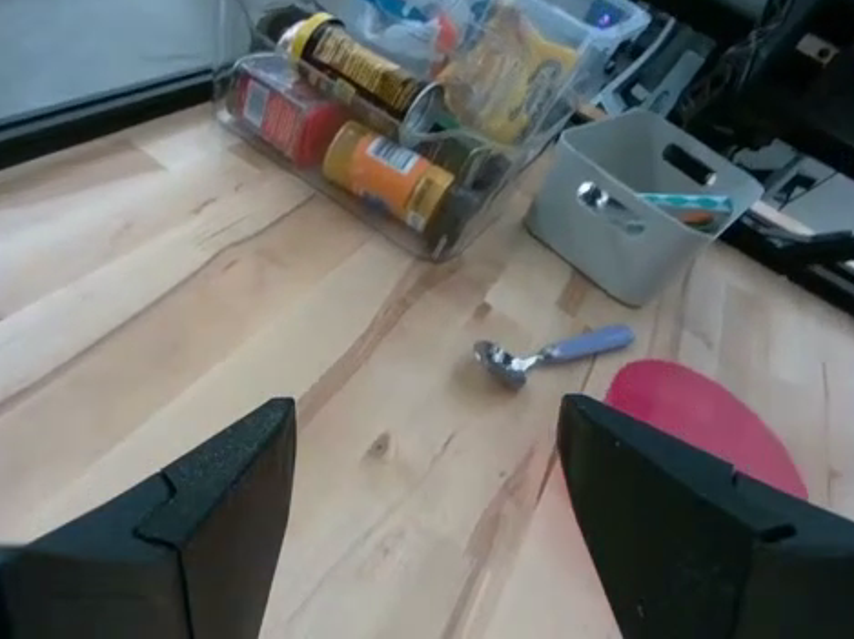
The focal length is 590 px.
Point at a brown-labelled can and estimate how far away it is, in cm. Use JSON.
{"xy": [357, 75], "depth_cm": 40.5}
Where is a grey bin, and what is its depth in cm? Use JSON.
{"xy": [629, 155], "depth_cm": 59.2}
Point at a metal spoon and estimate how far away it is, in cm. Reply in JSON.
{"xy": [609, 339], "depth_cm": 41.5}
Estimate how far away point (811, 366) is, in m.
0.50
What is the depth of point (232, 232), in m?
0.38
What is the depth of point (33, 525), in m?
0.23
